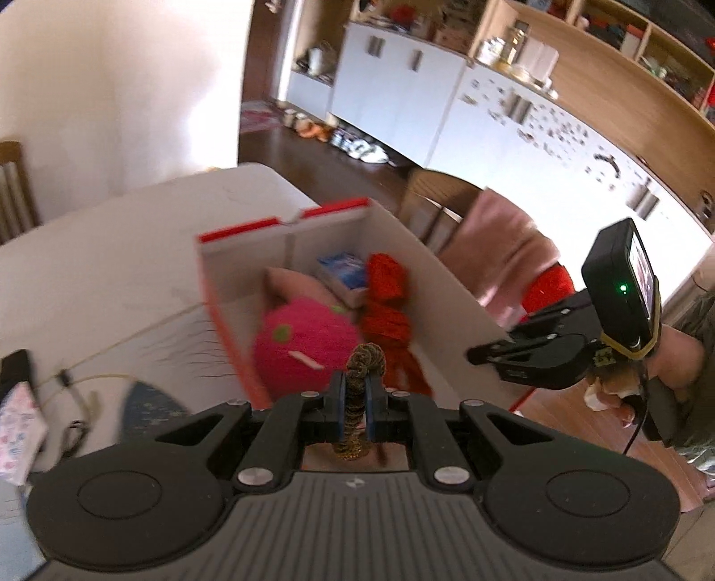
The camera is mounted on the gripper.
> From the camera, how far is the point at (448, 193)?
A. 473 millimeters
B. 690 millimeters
B
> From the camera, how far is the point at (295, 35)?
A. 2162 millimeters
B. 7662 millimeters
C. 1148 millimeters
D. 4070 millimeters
A
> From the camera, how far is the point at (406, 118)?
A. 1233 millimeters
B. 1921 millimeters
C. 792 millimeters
B
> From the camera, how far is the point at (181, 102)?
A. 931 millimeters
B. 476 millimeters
A
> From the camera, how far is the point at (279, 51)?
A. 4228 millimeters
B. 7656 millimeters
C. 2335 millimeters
C
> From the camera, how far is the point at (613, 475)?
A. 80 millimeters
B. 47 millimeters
B
